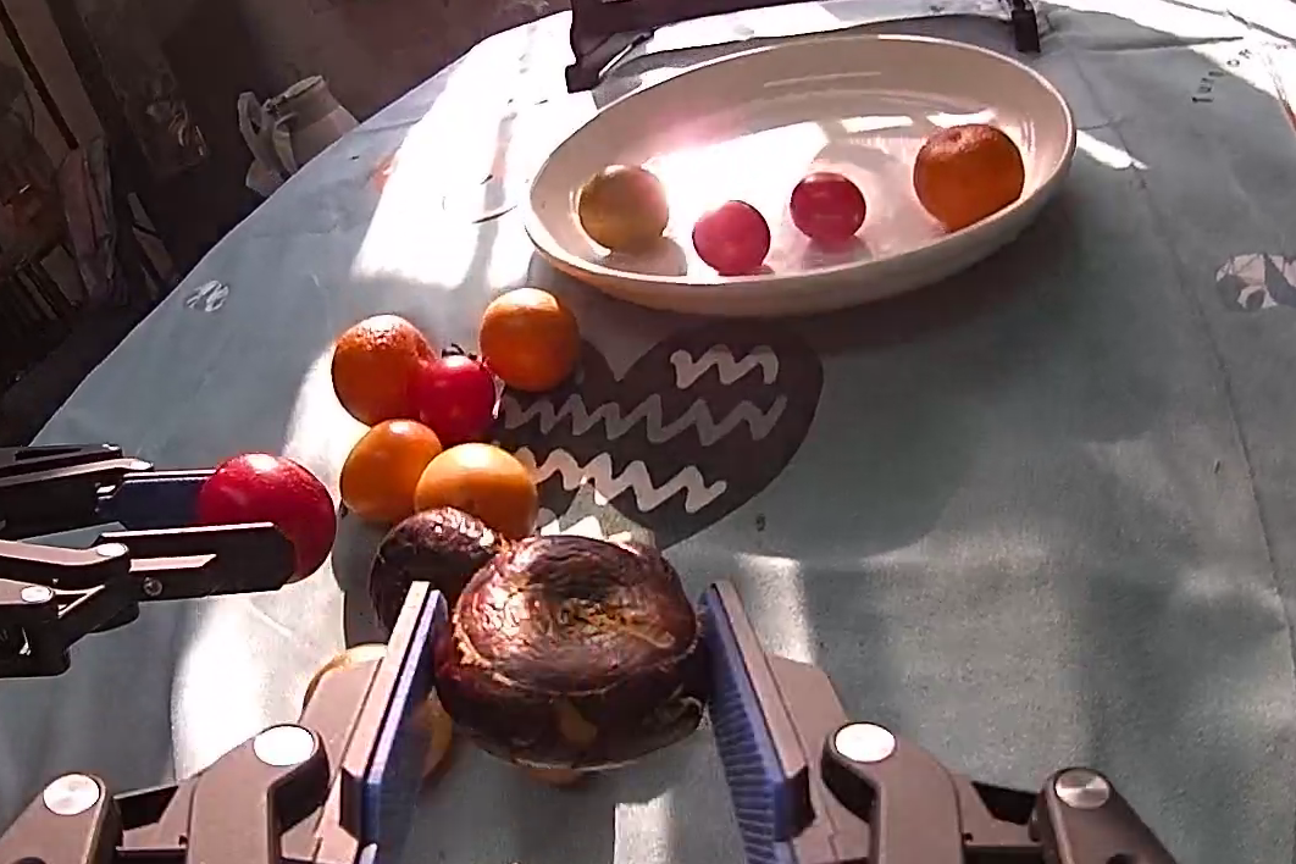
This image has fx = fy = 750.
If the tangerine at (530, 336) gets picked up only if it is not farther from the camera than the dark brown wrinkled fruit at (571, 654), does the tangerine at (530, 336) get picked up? No
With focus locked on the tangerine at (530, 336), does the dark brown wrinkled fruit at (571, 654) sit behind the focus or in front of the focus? In front of the focus
